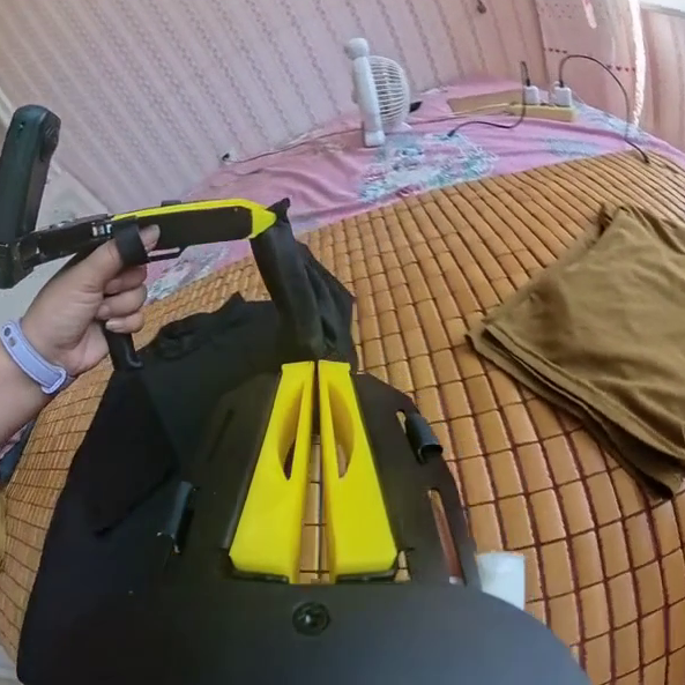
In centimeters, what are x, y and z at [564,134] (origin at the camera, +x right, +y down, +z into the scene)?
(49.8, -46.3, 54.8)

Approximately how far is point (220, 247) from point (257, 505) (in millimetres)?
767

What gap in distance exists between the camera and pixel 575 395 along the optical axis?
0.217m

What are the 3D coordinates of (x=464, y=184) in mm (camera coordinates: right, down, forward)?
(216, -275, 515)

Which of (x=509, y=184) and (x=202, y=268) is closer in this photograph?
(x=509, y=184)

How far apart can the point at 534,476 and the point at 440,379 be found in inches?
4.70

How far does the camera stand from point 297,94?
125.2 centimetres

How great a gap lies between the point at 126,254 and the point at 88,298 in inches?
1.73

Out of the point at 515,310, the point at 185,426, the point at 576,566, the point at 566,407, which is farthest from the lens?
the point at 185,426

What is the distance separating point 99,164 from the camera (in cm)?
132.6

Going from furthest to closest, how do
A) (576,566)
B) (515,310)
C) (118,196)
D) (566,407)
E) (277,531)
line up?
(118,196) > (515,310) > (566,407) > (576,566) > (277,531)

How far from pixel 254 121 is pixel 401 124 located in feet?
2.883

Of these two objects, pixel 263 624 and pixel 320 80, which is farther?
pixel 320 80

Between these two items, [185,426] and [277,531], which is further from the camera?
[185,426]

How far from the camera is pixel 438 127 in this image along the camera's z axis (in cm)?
77.4

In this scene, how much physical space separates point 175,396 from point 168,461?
4.11 inches

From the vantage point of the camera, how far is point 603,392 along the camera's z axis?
20.8 cm

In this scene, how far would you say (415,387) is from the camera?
0.298 meters

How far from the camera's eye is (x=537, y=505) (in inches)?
7.57

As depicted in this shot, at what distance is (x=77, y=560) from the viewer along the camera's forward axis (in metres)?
0.275

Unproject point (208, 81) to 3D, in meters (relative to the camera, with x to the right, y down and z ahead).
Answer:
(-0.584, -1.222, 1.153)

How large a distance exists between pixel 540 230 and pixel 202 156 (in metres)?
1.625

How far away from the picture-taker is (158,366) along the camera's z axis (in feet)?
1.581
